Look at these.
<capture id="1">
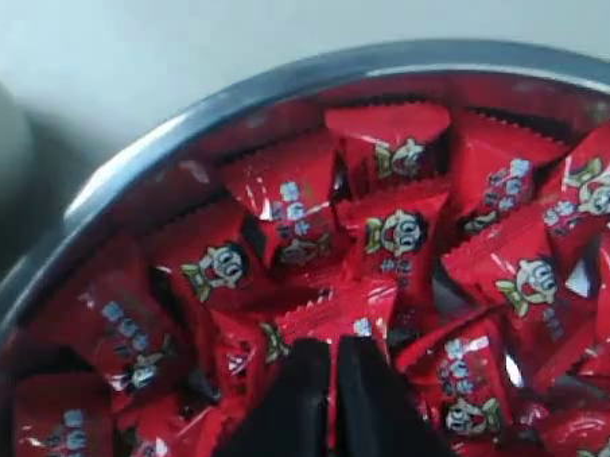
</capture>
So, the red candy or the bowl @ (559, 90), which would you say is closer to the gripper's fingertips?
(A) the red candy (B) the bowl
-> A
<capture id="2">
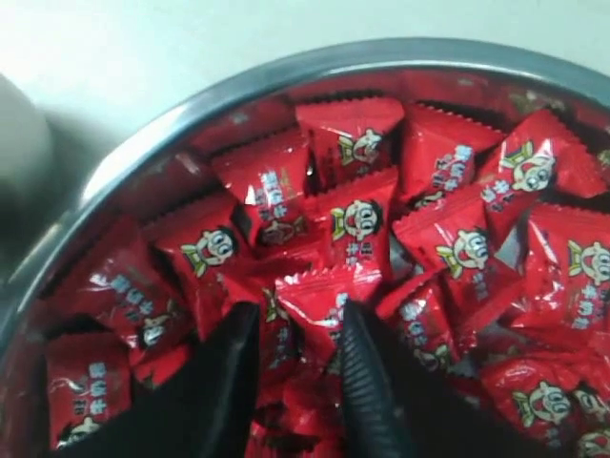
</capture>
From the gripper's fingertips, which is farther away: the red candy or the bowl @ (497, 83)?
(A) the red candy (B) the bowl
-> B
